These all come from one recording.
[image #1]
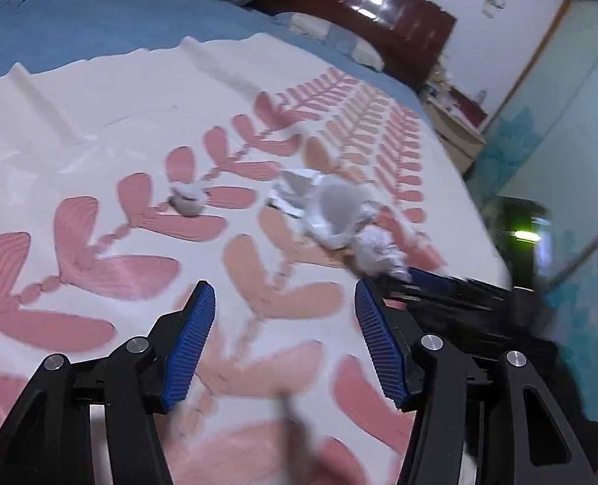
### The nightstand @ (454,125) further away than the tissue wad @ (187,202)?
Yes

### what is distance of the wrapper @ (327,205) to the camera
29.4cm

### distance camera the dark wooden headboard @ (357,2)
138.6cm

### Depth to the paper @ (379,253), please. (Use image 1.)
26.6cm

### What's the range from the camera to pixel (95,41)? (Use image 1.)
40.0cm

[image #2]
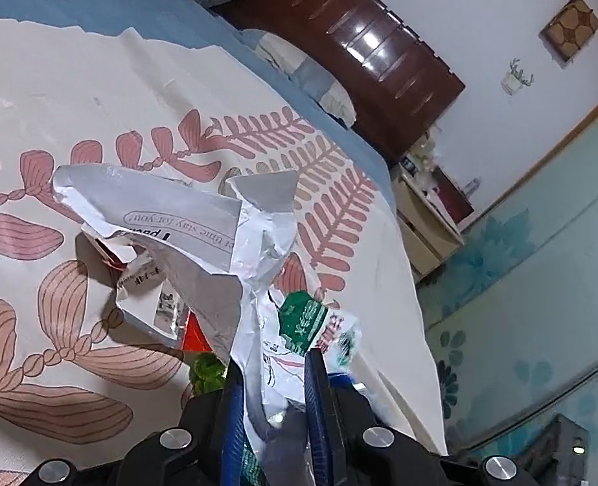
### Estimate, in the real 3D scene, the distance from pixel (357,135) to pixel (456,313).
91.5cm

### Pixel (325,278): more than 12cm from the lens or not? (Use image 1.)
Yes

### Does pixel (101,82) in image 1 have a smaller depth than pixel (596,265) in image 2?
Yes

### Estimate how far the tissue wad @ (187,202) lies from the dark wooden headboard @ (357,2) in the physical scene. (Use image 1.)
186.8cm

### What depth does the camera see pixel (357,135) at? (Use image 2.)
175.9cm

